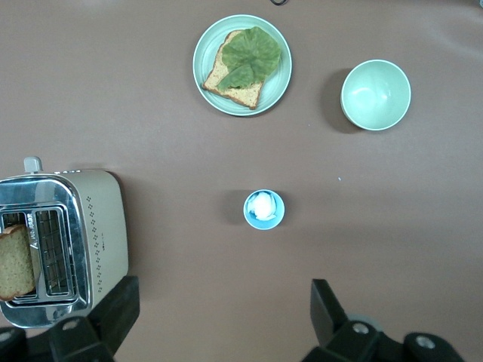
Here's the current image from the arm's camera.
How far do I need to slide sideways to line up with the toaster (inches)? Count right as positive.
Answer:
-10.3
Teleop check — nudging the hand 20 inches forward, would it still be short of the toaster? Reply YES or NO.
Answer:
NO.
